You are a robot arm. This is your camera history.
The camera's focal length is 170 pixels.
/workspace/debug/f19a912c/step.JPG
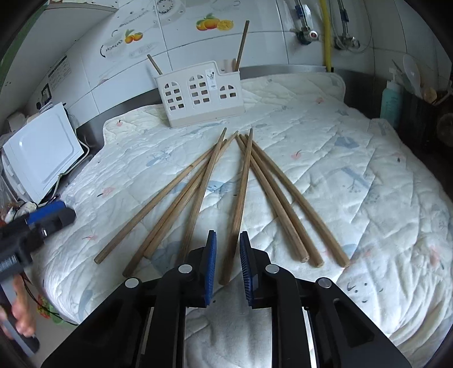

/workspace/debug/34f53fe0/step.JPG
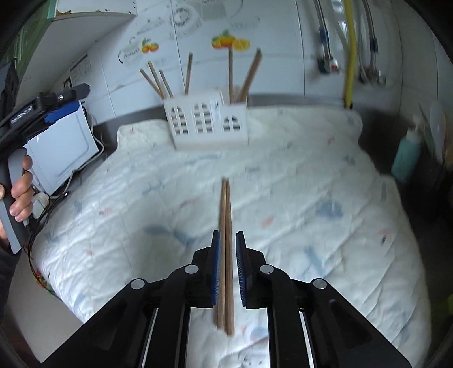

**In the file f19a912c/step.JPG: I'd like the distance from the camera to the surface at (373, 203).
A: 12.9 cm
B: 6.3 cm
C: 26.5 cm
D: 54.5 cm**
A: 12.9 cm

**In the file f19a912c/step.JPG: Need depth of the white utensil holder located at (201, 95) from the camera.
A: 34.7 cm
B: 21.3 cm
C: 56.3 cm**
A: 34.7 cm

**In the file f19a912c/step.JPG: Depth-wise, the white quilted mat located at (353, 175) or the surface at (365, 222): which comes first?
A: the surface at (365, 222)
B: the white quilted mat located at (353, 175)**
A: the surface at (365, 222)

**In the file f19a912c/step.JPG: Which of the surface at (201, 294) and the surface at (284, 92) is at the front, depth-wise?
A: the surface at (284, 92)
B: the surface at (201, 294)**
B: the surface at (201, 294)

